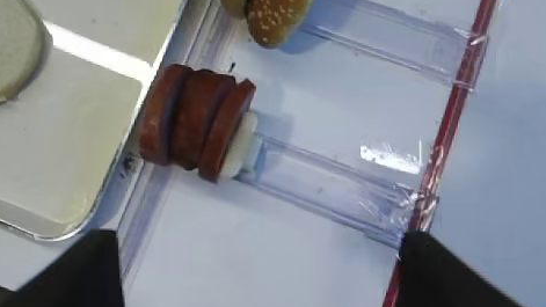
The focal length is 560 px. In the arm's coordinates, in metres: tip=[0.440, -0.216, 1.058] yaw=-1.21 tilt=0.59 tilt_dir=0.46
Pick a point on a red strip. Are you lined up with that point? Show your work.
Red strip: at (474, 53)
Spot straight below the gripper: (280, 250)
Gap right in the image: about 0.132 m
Gap up in the image: about 0.132 m
Image right, in the arm's axes = (cos(yaw), sin(yaw)) = (cos(-1.21), sin(-1.21)) = (0.353, -0.936)
Image up, in the arm's axes = (-sin(yaw), cos(yaw)) = (0.936, 0.353)
Move = gap right * image right + gap up * image up = 0.132 * (0.353, -0.936) + 0.132 * (0.936, 0.353) = (0.170, -0.077) m
Goal = tip + move = (0.440, -0.216) + (0.170, -0.077) = (0.610, -0.293) m
Length of the move = sqrt(0.170^2 + (-0.077)^2) = 0.187 m
Lined up (within 0.02 m)? 0.187 >= 0.02, so no
